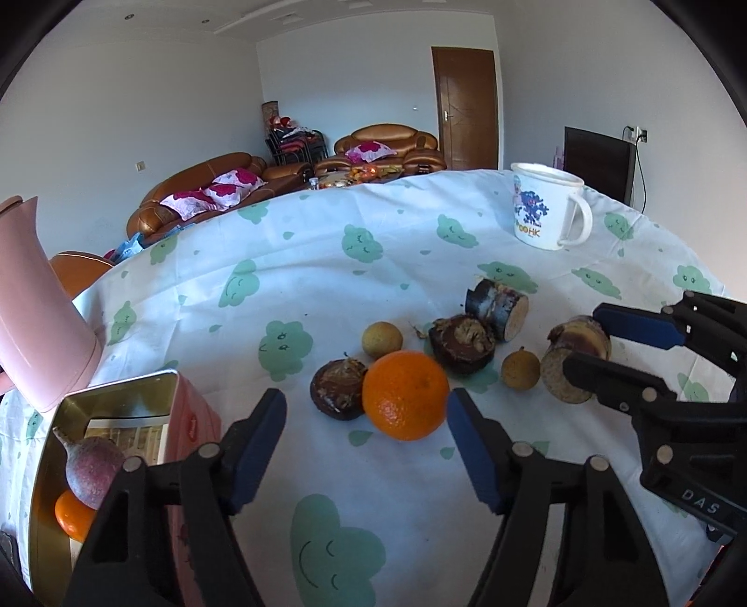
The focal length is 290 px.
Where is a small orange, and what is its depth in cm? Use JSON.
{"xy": [405, 386], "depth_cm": 13.2}
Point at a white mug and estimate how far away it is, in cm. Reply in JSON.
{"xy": [546, 194], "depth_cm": 25.4}
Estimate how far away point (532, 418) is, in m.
0.14
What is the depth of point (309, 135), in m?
3.32
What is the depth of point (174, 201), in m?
1.81
